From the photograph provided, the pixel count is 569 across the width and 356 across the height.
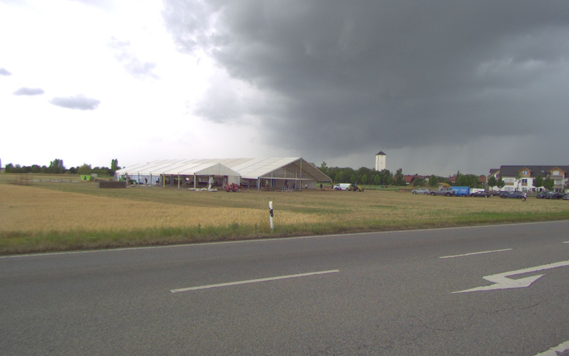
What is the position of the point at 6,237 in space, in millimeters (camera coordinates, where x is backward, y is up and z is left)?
(-8144, -1365, 6704)

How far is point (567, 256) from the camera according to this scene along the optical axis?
26.3ft

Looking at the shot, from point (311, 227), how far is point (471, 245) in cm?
462

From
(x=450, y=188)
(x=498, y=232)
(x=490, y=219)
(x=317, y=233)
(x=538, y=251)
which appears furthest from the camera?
(x=450, y=188)

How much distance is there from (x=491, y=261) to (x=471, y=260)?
0.37 m

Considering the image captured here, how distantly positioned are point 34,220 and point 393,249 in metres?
11.8

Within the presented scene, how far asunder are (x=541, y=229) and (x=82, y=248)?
15634 mm

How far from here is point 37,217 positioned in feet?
41.9

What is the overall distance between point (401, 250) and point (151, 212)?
12.2 metres

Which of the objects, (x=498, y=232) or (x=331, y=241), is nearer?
(x=331, y=241)

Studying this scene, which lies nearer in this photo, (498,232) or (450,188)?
(498,232)

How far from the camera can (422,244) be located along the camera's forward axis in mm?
9200

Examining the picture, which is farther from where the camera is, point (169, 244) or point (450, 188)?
point (450, 188)

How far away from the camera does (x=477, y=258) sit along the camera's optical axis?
7.58 metres

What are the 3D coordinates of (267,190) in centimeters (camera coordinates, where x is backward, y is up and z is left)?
(-6389, -219, 322)

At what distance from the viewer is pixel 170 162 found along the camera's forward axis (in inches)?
3052

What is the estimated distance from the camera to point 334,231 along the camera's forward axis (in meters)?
11.6

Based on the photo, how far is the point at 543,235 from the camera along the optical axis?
38.6ft

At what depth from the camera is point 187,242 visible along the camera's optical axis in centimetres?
884

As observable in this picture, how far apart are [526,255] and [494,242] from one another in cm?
204

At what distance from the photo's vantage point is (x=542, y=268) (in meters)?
6.81

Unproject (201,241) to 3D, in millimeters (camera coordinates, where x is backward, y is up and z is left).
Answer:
(-9043, -1590, 2180)

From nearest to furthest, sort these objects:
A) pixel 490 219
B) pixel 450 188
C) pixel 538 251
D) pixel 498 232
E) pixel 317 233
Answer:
1. pixel 538 251
2. pixel 317 233
3. pixel 498 232
4. pixel 490 219
5. pixel 450 188
